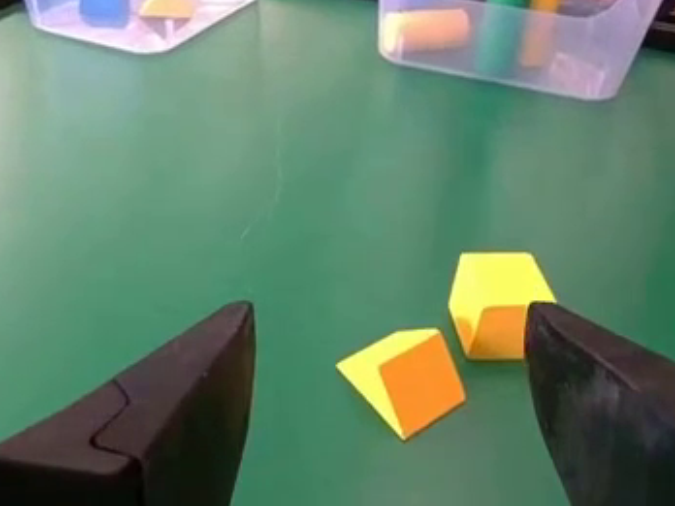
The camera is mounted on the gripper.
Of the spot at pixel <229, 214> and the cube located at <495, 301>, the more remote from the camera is the spot at pixel <229, 214>.
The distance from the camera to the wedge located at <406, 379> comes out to 22.0 centimeters.
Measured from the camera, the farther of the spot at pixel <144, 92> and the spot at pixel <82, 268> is the spot at pixel <144, 92>.
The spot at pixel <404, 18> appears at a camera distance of 44.9 centimeters.
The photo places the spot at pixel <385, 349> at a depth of 22.7 centimeters.
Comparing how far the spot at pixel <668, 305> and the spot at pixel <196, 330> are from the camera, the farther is the spot at pixel <668, 305>.
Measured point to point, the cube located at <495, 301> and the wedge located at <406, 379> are 4.4 centimeters apart.
